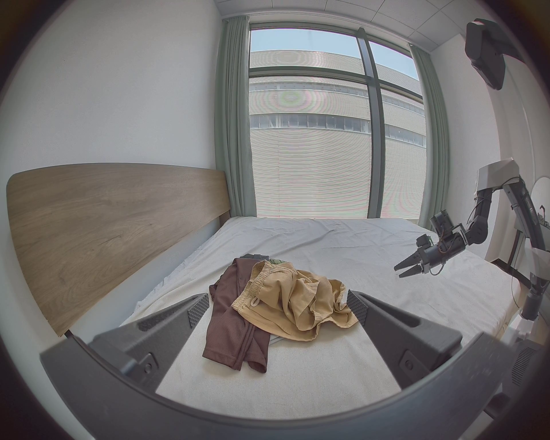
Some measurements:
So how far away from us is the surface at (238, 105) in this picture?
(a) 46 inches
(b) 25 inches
a
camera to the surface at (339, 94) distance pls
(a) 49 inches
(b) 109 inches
a
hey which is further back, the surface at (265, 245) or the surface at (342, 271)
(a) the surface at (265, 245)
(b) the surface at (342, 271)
a
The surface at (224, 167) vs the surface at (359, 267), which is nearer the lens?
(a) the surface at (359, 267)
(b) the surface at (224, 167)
a
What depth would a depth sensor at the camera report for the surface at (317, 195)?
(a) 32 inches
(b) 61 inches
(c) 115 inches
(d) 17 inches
b
